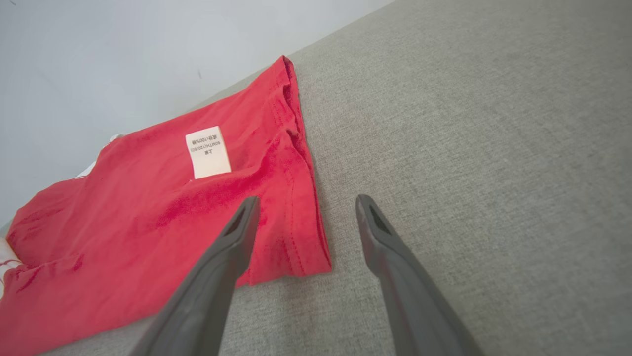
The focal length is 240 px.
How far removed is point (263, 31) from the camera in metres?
0.450

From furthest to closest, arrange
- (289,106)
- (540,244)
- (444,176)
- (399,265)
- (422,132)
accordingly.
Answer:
(289,106)
(422,132)
(444,176)
(540,244)
(399,265)

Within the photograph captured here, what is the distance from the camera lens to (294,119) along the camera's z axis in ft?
0.634

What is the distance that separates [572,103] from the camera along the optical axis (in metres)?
0.120

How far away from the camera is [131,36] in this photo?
16.86 inches

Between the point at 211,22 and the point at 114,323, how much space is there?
0.489m

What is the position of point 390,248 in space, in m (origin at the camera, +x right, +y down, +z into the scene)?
(0.024, 0.017, 0.078)

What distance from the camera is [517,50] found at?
158 millimetres

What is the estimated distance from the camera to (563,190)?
0.099m

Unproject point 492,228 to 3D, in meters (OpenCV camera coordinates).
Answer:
(0.075, 0.014, 0.102)

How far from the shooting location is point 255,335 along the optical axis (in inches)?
4.55

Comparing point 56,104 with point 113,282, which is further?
point 56,104

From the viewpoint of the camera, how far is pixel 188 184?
7.16 inches

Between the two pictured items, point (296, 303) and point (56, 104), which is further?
point (56, 104)

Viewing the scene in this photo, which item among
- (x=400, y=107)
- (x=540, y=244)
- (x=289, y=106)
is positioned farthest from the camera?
(x=289, y=106)

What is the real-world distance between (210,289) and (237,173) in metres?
0.117

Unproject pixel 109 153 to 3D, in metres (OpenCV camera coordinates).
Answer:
(-0.257, -0.052, 0.292)

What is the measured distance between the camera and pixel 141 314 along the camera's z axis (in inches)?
5.89

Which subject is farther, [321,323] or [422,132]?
[422,132]

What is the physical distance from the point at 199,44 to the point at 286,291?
516 millimetres

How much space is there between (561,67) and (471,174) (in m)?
0.096
